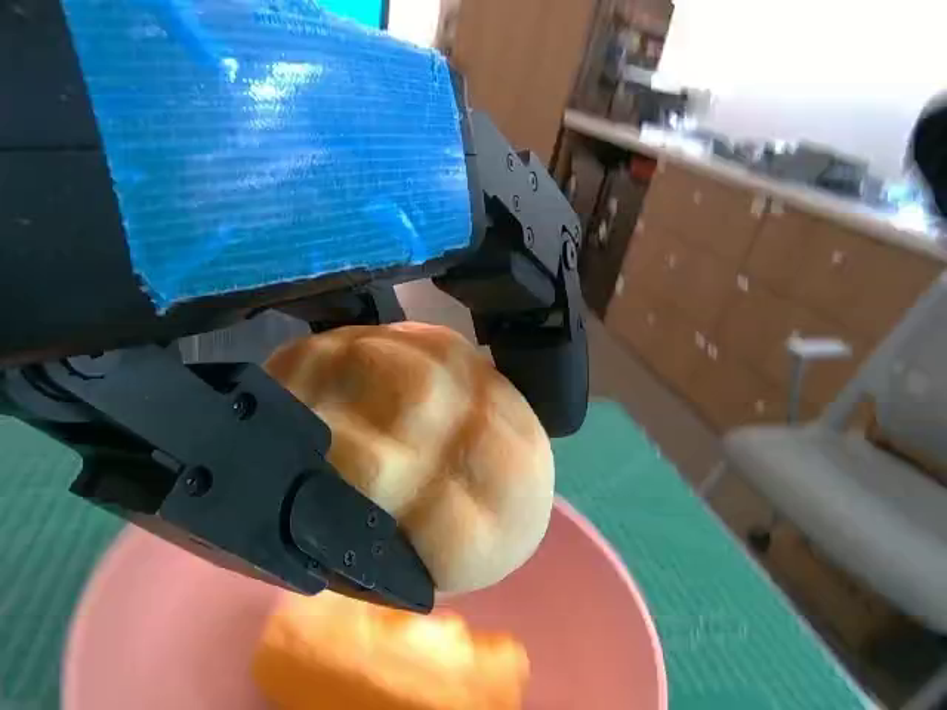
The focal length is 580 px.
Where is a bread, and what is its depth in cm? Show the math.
Pixel: (333, 651)
Edge pixels: (256, 650), (524, 650)
Size in pixels = 524 − 256 = 268 px
Physical size ≈ 10.1 cm
Depth = focal length × physical size / size in pixels = 580 × 10.1 / 268 = 21.9 cm
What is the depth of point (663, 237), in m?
2.26
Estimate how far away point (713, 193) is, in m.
2.05
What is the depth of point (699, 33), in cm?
261.2
